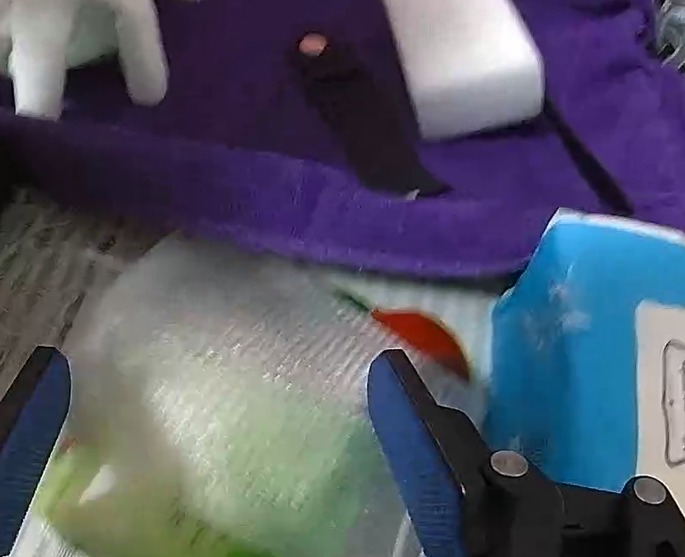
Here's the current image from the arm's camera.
### Using depth, how far is the spot at pixel (x=318, y=365) from the spot at pixel (x=316, y=249)?
0.031 m

### closest to cam between the spot at pixel (x=318, y=365) and the spot at pixel (x=359, y=157)?
The spot at pixel (x=318, y=365)

### Identify the one closer to the camera: the spot at pixel (x=482, y=303) or the spot at pixel (x=368, y=505).
The spot at pixel (x=368, y=505)

